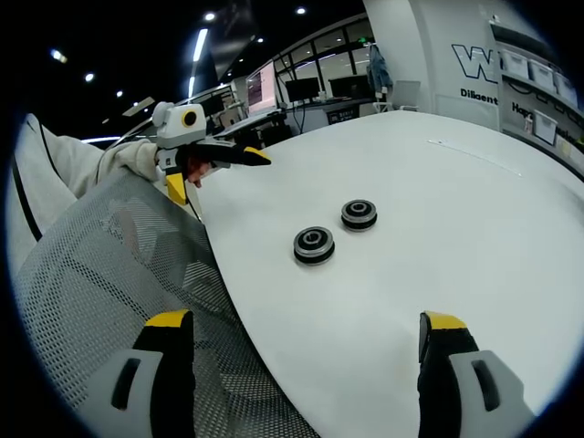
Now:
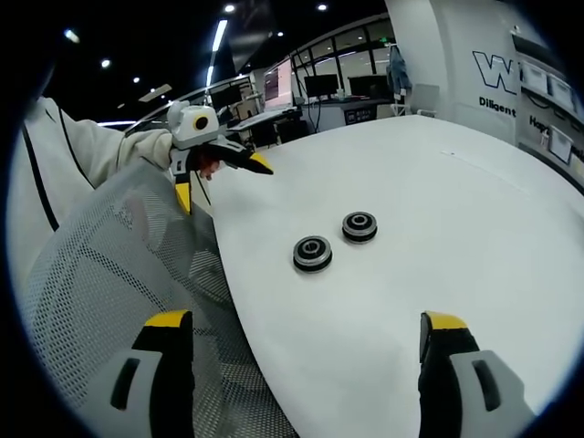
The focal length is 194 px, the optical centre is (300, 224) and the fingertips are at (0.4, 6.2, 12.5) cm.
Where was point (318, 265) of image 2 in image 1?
[319, 256]
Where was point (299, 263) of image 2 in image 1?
[300, 254]
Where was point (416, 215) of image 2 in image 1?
[413, 201]
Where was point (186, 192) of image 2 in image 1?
[180, 183]
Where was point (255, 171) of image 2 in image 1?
[250, 164]
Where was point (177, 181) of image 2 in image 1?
[168, 173]
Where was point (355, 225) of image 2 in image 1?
[354, 212]
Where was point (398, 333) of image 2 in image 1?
[400, 327]
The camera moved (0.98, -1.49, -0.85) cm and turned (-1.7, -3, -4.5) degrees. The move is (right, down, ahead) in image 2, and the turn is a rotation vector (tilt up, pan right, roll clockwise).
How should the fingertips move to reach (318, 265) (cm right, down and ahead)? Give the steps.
Match in image 1: (319, 256)
Lens distortion: small
With the camera's turn undone = (319, 256) rotated by (1.7, 3, 4.5) degrees = (327, 252)
Shift in y = 252 - 265 = -13 px
Pixels from centre = 252 - 224 = 28 px
Depth = (focal length * move down - pixels from centre * move ahead) / shift = (194 * (-1.49) - 28 * (-0.85)) / (-13) = (-289.06 - (-23.8)) / (-13) = -265.26 / (-13) = 20.4 cm
Right of the camera = (x - centre x) * depth / focal length = (318 - 300) * 20.4 / 194 = 1.9 cm
Down from the camera = (y - centre y) * depth / focal length = (265 - 224) * 20.4 / 194 = 4.3 cm
From the fingertips = (right, down, depth) - fingertips = (1.9, 4.3, 20.4) - (0.4, 6.2, 12.5) = (1.5, -1.9, 7.9) cm
Between the fingers? no
